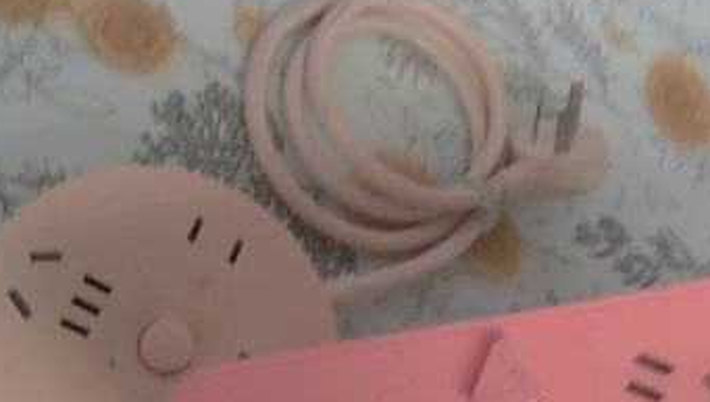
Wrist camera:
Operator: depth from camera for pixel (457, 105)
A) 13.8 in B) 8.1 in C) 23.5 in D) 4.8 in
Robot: A
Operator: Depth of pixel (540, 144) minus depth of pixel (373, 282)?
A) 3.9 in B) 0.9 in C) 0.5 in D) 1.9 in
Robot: D
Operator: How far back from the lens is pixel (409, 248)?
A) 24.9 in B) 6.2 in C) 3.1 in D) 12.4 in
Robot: D
